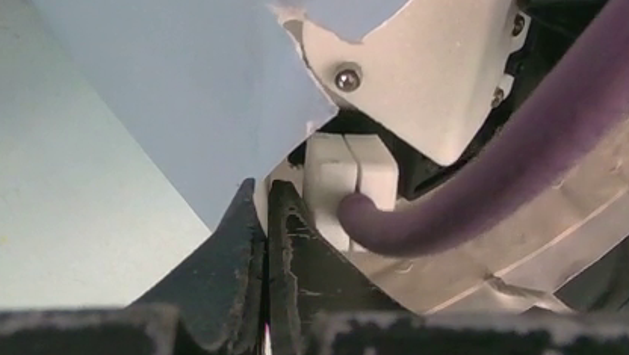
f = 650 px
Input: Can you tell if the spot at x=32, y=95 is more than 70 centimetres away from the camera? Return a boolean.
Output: false
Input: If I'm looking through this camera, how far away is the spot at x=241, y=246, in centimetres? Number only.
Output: 10.2
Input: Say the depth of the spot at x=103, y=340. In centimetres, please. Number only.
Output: 3.3
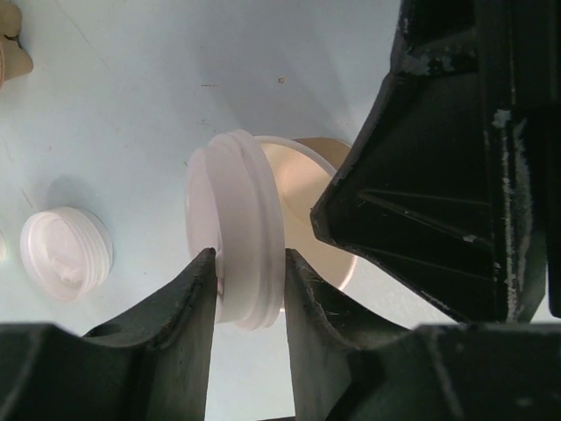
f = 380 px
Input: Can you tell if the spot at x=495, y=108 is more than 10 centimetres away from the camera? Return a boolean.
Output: false
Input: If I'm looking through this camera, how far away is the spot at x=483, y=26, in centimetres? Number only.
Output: 6.5
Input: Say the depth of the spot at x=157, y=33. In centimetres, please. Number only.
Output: 28.0
